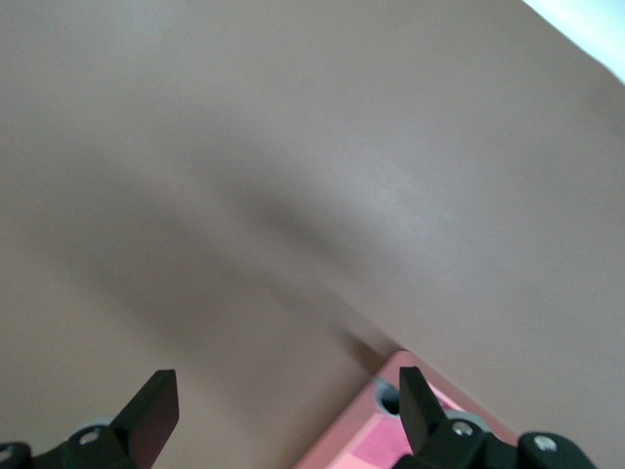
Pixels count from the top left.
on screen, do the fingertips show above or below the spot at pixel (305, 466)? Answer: above
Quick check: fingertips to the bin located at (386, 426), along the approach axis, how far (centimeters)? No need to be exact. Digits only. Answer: 27
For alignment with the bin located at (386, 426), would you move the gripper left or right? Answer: right
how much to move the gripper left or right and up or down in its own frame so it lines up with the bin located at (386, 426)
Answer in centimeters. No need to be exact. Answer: right 10 / down 20
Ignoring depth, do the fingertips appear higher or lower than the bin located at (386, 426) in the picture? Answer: higher
